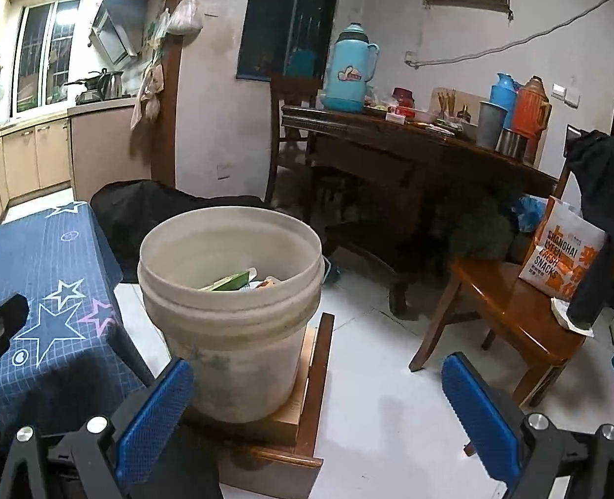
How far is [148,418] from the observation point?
0.223ft

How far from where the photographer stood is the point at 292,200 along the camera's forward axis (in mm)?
2155

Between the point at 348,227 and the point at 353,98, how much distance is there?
0.677 meters

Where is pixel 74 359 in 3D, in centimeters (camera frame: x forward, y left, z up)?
(23.9, 25.7, -11.2)

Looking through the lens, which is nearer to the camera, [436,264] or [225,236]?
[225,236]

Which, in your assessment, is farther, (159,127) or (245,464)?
(159,127)

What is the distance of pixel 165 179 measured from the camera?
156.1cm

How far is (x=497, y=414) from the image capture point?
6.2cm

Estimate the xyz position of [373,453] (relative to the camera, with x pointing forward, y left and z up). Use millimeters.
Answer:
(649, -173, -537)

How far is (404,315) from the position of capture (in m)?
1.206

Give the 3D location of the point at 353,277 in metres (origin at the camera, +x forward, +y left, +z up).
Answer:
(1.418, -0.221, -0.131)

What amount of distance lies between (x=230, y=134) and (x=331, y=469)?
168.0 centimetres

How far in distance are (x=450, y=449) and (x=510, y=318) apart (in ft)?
1.426

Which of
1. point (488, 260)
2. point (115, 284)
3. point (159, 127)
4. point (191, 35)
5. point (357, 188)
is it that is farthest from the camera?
point (357, 188)

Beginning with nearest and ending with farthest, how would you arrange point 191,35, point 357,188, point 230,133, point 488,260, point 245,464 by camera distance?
1. point 245,464
2. point 488,260
3. point 191,35
4. point 230,133
5. point 357,188

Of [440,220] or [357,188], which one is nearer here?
[440,220]

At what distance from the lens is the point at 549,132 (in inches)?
45.03

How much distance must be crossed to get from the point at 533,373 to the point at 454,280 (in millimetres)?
339

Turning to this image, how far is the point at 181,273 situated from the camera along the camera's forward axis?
460mm

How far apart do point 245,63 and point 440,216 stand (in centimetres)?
138.9

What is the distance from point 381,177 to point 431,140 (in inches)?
12.03

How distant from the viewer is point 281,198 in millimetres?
2087

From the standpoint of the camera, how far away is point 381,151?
0.902 m
